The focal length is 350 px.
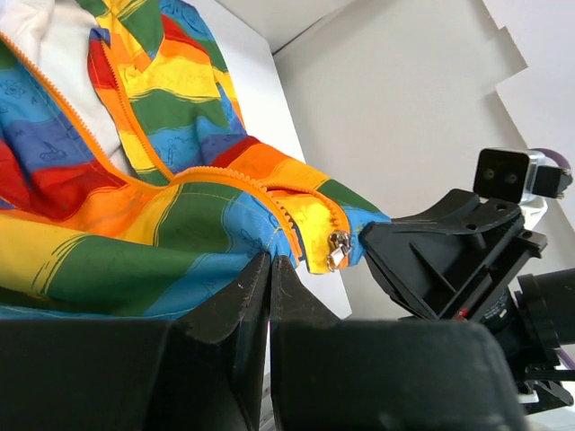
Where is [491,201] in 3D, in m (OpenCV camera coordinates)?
(0.150, -0.014, 0.251)

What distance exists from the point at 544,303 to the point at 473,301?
7.9cm

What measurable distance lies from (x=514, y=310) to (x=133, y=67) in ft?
1.55

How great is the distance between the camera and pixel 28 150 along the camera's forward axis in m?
0.29

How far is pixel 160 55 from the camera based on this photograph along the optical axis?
0.46m

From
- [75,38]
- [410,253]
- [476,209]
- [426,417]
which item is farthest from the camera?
[75,38]

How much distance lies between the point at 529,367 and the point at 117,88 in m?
0.46

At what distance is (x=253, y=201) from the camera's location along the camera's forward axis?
164mm

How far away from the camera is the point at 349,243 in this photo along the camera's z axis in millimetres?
193

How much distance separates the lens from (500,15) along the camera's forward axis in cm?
65.8

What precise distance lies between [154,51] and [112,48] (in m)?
0.06

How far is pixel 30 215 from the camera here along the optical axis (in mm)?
275

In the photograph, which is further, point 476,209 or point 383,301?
point 383,301

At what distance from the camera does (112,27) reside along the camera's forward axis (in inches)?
16.51

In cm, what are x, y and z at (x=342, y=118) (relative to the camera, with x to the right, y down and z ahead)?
(14.1, -24.4, 83.7)

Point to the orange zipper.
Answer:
(235, 176)

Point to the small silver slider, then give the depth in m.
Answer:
[339, 249], 0.186 m

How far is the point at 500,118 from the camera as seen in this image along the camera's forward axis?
67.1cm

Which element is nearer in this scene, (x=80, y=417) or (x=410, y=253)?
(x=80, y=417)
